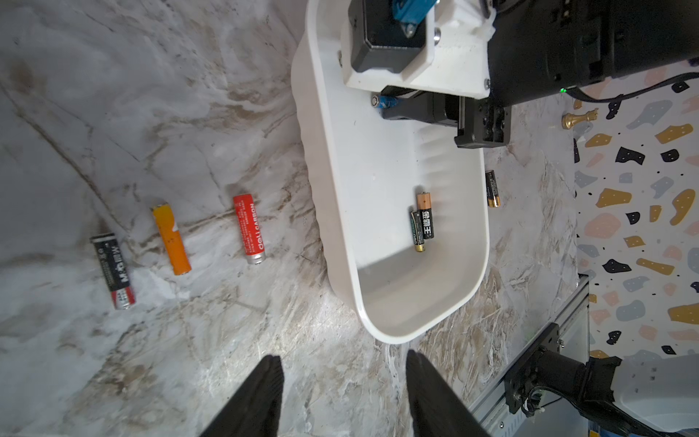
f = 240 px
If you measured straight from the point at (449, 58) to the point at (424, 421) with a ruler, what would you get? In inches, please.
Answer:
Best guess: 6.2 inches.
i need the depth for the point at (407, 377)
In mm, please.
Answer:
Depth: 94 millimeters.
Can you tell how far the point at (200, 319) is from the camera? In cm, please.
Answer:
The camera is 17.5 centimeters from the point at (200, 319).
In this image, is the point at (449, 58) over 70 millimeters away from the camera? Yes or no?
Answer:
yes
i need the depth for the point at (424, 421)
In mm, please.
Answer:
It's 74 millimeters away.
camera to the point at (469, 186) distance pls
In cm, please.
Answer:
Around 23.8 centimeters.
